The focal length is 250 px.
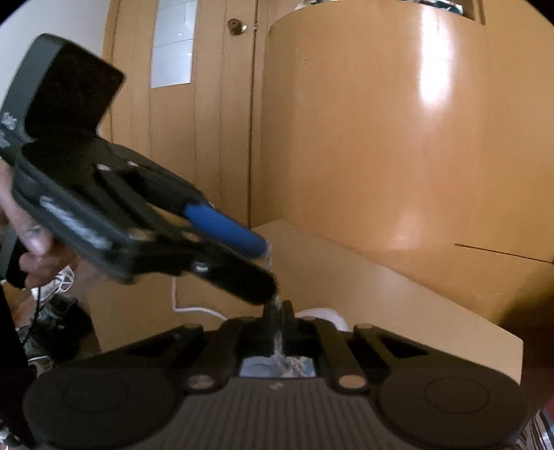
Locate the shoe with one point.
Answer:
[57, 329]

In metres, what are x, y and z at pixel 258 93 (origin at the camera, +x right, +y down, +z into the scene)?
(-0.066, -0.575, 0.887)

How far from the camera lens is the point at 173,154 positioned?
1029 millimetres

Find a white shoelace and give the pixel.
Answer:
(276, 340)

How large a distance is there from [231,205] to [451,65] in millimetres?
985

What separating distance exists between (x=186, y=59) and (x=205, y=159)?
0.452 m

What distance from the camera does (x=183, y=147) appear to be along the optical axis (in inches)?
39.84

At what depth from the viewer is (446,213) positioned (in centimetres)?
42.3

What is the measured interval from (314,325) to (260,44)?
41.24 inches

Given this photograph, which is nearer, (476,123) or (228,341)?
(228,341)

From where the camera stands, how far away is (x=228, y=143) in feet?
3.261

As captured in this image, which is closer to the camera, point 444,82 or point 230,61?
point 444,82

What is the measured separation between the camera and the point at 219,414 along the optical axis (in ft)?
0.143

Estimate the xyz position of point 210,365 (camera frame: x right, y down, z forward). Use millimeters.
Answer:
(-17, 31, 62)

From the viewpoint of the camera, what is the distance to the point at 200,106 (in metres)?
0.921

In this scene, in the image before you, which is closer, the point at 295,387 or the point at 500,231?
the point at 295,387

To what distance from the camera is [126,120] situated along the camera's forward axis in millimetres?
946

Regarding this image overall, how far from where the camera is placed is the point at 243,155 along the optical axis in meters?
1.015

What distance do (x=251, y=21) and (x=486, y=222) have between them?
1011 mm
